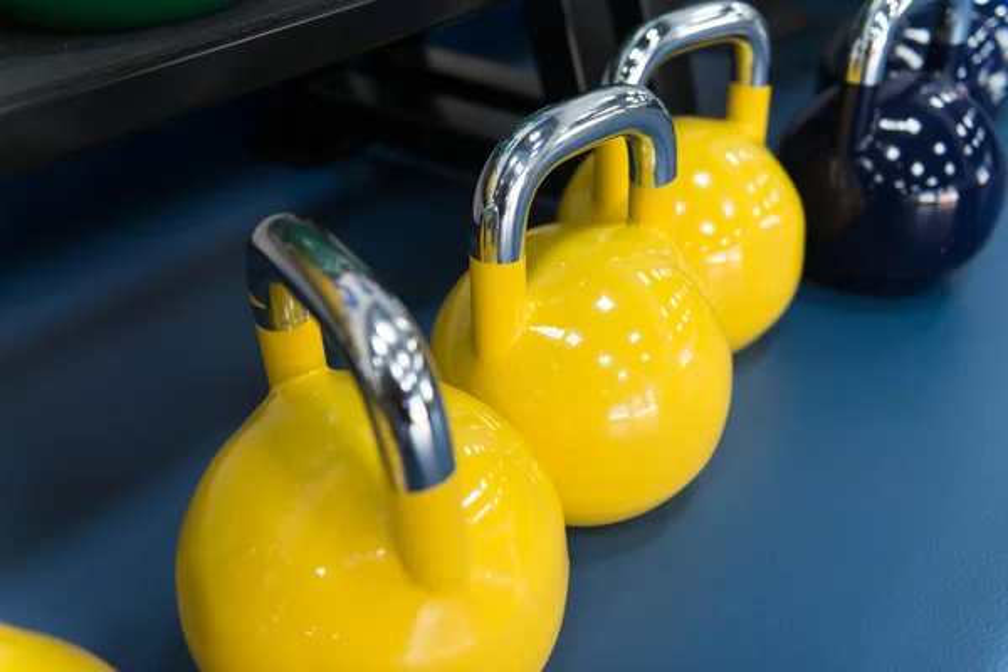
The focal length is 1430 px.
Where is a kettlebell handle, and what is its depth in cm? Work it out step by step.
Position in the image: (358, 338)
Edge pixels: (267, 220), (452, 472)
Apparent size = √((452 - 267)² + (472 - 220)²) = 313 px
Real size ≈ 16.0 cm
Depth = focal length × real size / apparent size = 1430 × 16.0 / 313 = 73.1 cm
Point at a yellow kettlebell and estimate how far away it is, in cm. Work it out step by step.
Position in the image: (590, 318)
Edge pixels: (553, 106), (624, 519)
Apparent size = √((624 - 553)² + (519 - 106)²) = 419 px
Real size ≈ 27.3 cm
Depth = focal length × real size / apparent size = 1430 × 27.3 / 419 = 93.2 cm
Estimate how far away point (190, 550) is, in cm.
82.0
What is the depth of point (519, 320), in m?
0.930
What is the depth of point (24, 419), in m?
1.172
